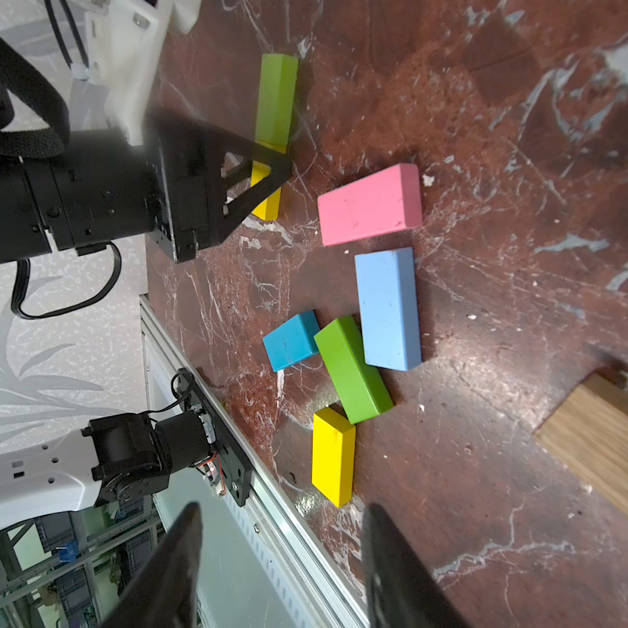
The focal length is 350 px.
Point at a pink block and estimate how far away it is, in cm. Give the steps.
Location: (370, 208)
Endpoints: (364, 178), (376, 235)
Span in pixels = √((376 - 364)² + (235 - 178)²) = 58 px
Physical span ≈ 2.9 cm
Depth = focal length × physical span / span in pixels = 350 × 2.9 / 58 = 17.5 cm
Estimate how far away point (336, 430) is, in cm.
24.4
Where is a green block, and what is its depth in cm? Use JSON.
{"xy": [356, 378], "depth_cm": 21.8}
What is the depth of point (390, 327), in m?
0.190
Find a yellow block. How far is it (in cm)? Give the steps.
Location: (331, 428)
Endpoints: (332, 502), (334, 410)
Span in pixels = √((334 - 332)² + (502 - 410)²) = 92 px
Physical span ≈ 6.4 cm
Depth = focal length × physical span / span in pixels = 350 × 6.4 / 92 = 24.3 cm
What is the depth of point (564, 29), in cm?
12.4
